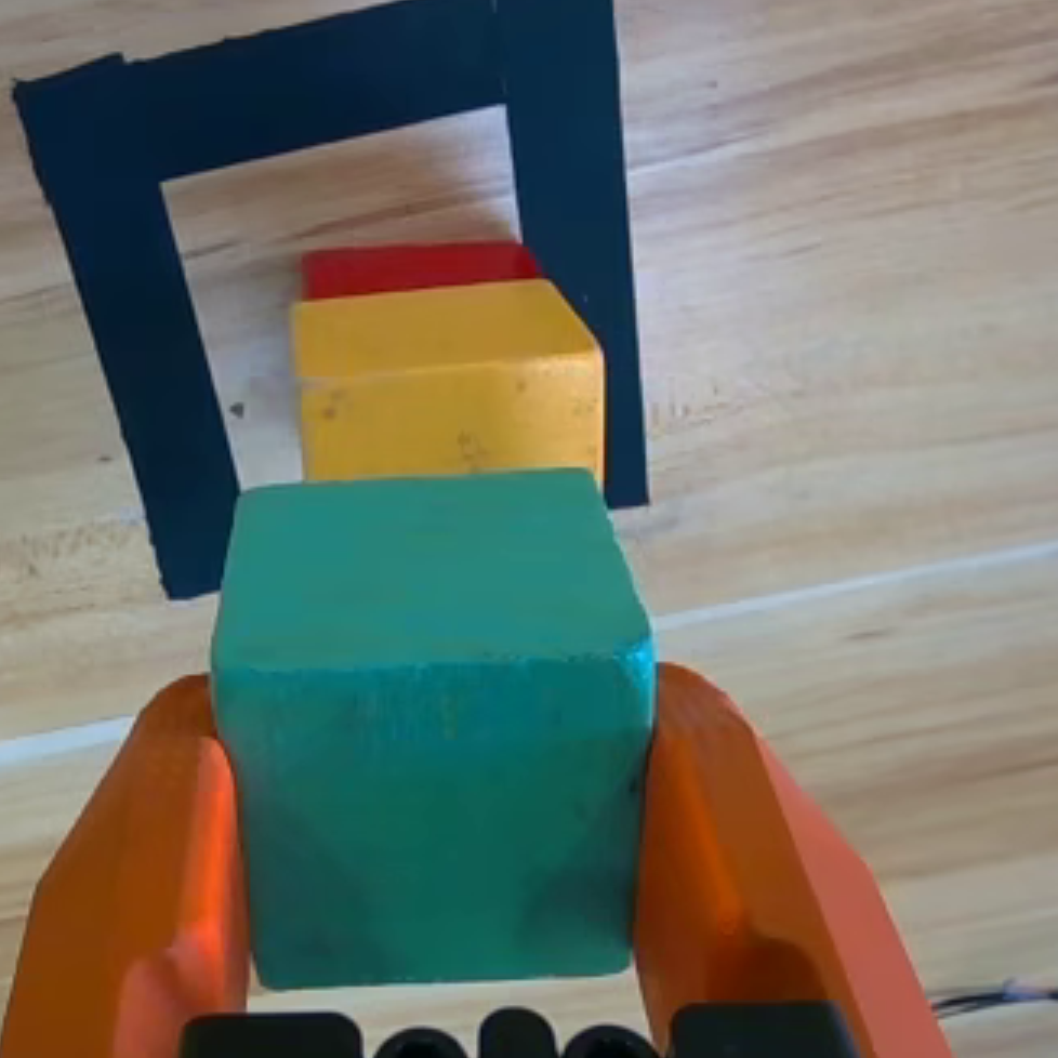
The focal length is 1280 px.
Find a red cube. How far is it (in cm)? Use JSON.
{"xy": [417, 264], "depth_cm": 22.7}
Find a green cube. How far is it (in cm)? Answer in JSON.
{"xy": [430, 715], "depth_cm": 12.5}
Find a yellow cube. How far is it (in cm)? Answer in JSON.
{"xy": [446, 381], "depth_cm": 16.5}
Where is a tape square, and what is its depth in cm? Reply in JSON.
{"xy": [102, 277], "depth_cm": 23.4}
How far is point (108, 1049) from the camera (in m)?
0.094
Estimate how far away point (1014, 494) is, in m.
0.267
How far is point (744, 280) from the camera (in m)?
0.240
